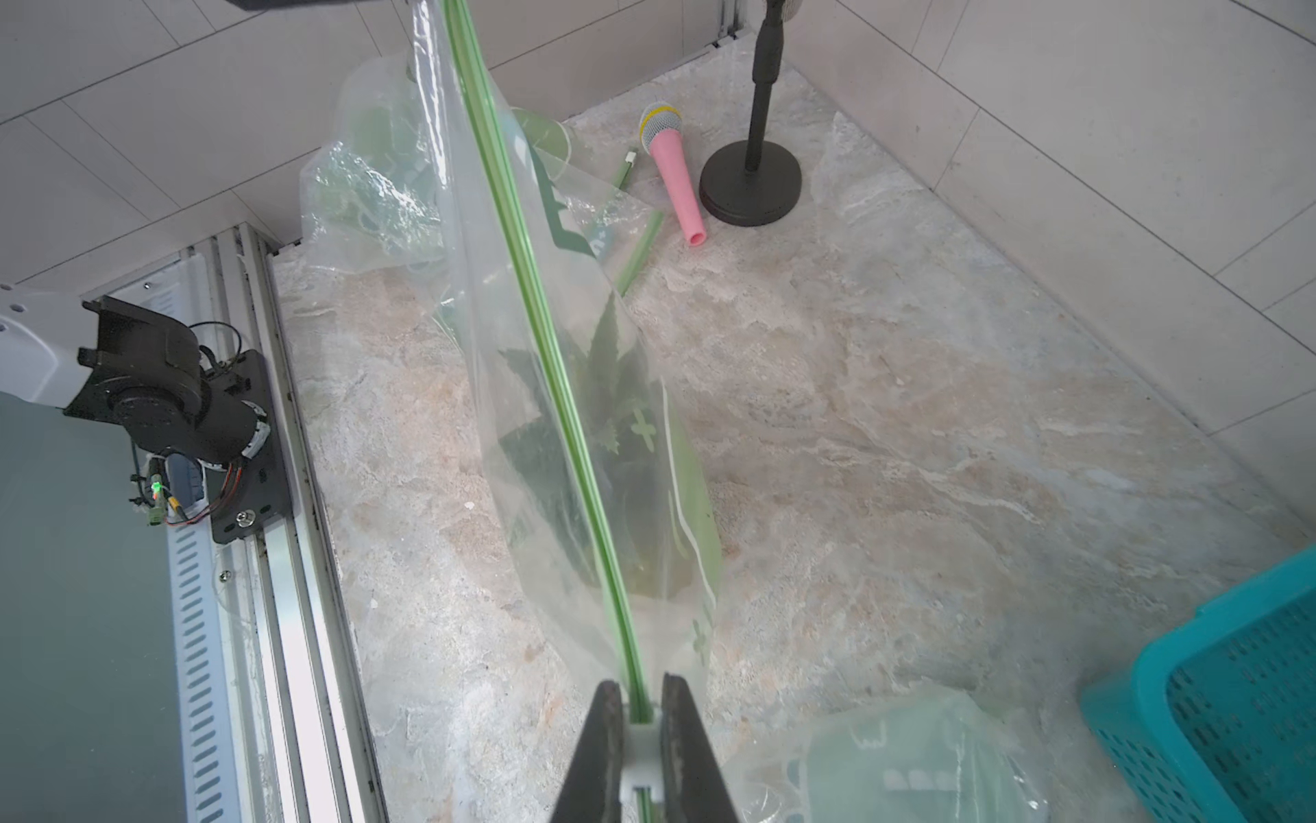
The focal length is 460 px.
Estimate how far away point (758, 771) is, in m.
0.331
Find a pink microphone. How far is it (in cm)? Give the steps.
Location: (672, 170)
Edge pixels: (654, 105), (685, 238)
Size in the image = √((685 - 654)² + (238 - 105)²) = 137 px
Actual size ≈ 15.9 cm
Depth = focal length · actual size / size in the image = 460 · 15.9 / 137 = 53.4 cm
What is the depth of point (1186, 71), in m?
0.314
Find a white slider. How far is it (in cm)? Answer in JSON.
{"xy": [641, 748], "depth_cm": 8.1}
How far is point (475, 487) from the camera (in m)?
0.438
